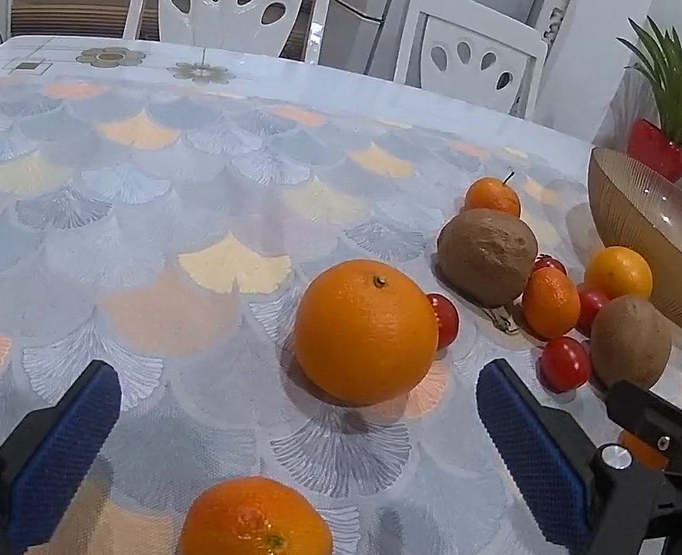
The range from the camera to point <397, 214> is 11.9 inches.
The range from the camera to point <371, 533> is 5.4 inches.
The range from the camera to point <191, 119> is 12.2 inches.
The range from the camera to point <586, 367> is 8.3 inches.
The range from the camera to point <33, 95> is 10.7 inches.
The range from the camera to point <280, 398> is 6.7 inches.
